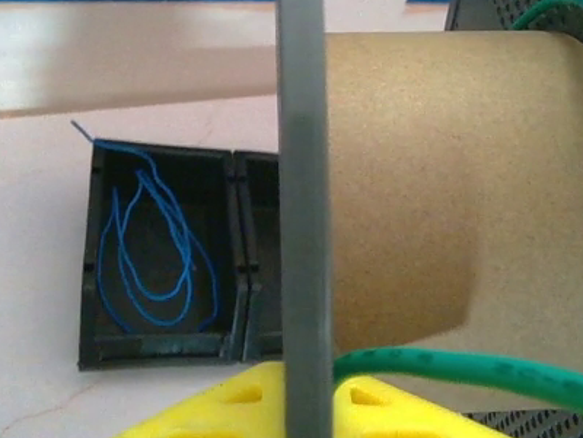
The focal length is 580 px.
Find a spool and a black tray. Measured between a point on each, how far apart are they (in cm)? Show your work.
Spool: pixel (491, 203), depth ≈ 10.0 cm
Black tray: pixel (197, 174), depth ≈ 52.5 cm
Gap in the image plane ≈ 12.8 cm
Depth gap = 52.5 − 10.0 = 42.5 cm
Straight-line distance = √(gap in the image plane² + depth gap²) = √(12.8² + 42.5²) = 44.4 cm
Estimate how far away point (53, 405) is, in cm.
42.0
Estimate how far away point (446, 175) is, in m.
0.100
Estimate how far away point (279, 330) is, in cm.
49.0
